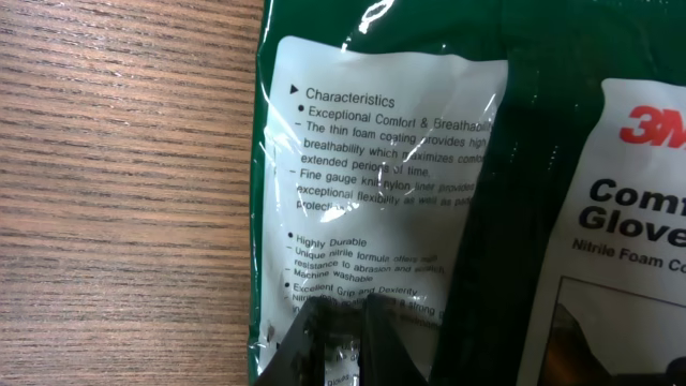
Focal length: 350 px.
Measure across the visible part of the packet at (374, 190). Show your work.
Physical span ≈ 5.2 cm
Edges: (251, 189), (472, 192)
Span in pixels = √((472 − 251)² + (192 − 189)²) = 221 px
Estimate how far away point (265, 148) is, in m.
0.080
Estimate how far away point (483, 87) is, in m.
0.075
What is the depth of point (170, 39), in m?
0.078
